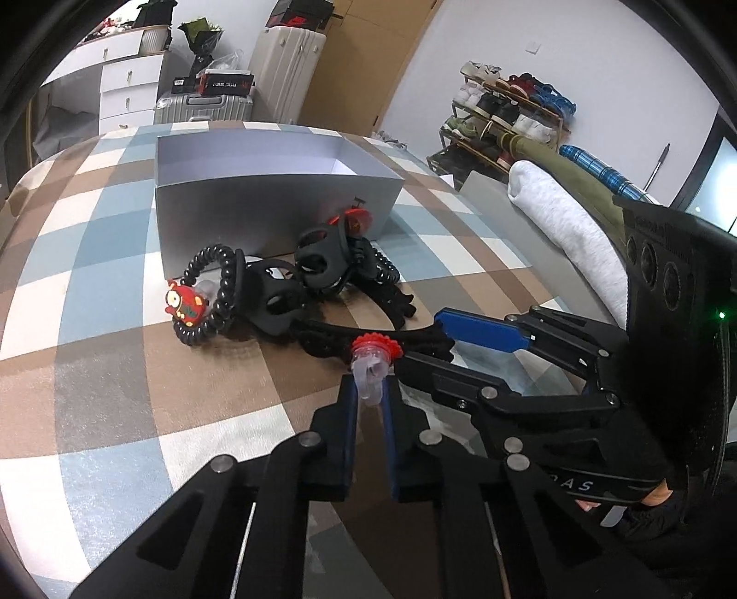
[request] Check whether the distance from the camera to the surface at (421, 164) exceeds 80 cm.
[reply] No
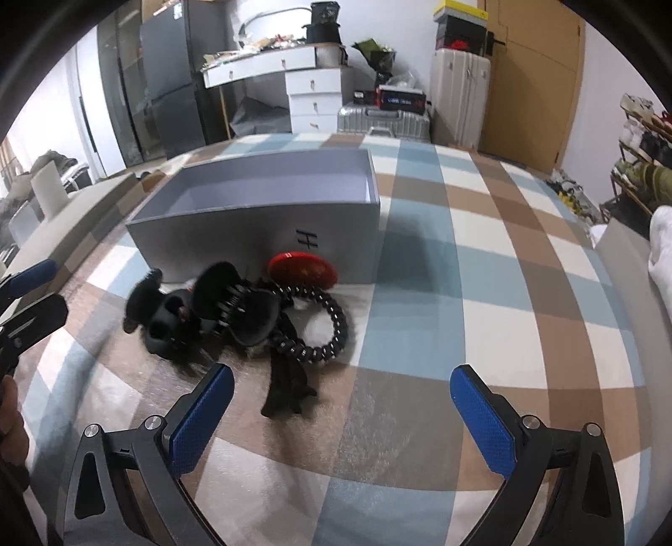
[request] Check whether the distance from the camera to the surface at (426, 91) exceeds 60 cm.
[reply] Yes
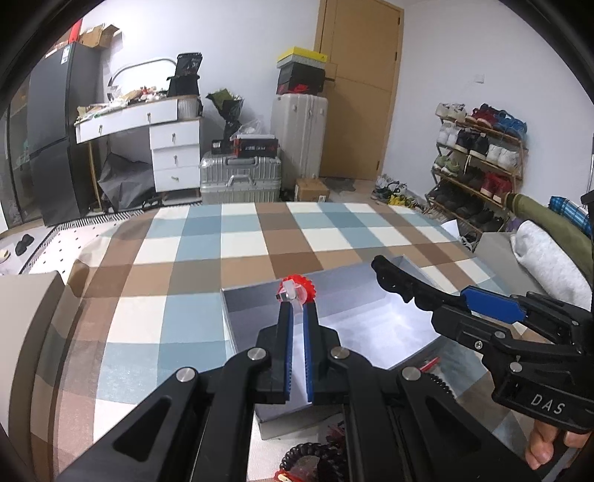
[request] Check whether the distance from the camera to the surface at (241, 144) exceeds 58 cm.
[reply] Yes
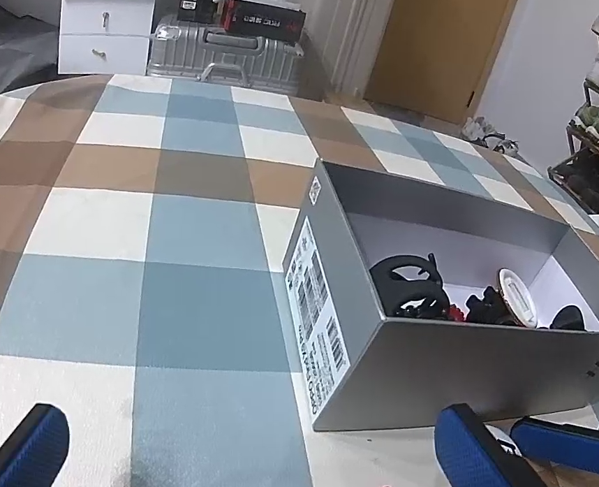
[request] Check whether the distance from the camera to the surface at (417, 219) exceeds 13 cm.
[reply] Yes
